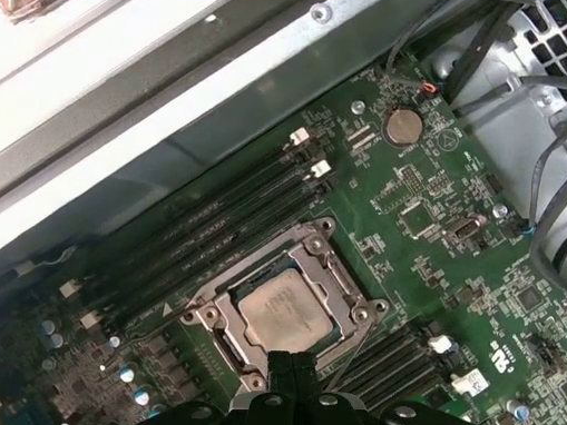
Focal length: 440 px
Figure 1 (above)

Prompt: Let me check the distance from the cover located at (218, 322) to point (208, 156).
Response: ~9.4 cm

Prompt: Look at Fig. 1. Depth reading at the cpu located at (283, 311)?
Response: ~24.4 cm

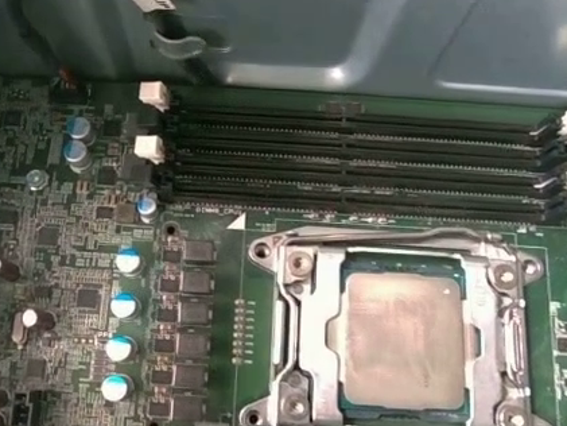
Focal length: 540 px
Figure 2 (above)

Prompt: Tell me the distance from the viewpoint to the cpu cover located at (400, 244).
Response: ~19.0 cm

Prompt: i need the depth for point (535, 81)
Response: ~20.2 cm

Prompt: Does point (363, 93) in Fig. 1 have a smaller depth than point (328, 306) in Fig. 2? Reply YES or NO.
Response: NO

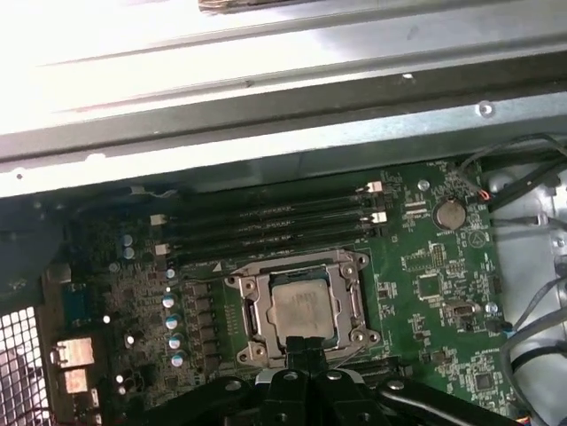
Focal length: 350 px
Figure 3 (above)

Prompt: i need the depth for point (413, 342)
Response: ~25.1 cm

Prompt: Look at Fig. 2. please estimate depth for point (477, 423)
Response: ~17.0 cm

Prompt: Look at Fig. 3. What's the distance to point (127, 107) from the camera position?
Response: ~27.7 cm

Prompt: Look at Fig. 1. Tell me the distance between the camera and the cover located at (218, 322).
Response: ~24.8 cm

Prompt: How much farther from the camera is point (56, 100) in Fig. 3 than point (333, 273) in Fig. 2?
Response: 9.6 cm

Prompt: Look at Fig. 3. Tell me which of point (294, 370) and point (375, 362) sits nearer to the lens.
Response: point (294, 370)

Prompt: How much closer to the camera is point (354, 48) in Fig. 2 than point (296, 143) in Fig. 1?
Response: 4.6 cm

